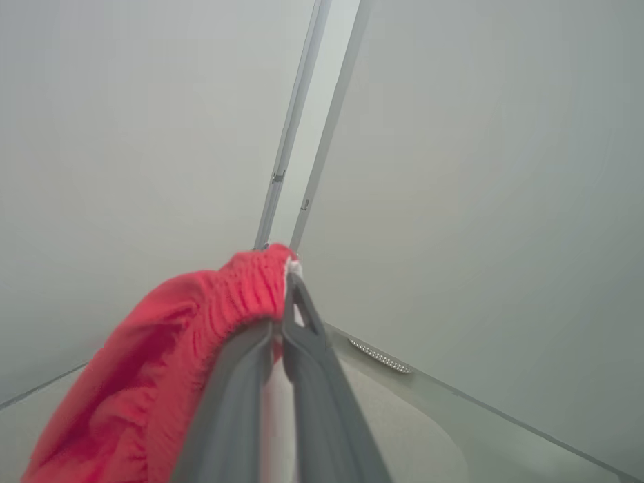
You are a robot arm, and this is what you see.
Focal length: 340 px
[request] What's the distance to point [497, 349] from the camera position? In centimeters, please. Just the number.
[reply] 78.4
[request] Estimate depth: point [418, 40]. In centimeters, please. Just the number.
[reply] 73.8
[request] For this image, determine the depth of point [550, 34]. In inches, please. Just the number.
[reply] 26.0
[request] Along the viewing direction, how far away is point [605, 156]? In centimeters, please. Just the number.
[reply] 66.0
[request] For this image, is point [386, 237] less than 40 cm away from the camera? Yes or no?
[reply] No
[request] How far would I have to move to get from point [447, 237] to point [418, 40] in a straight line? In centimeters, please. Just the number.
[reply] 41.4
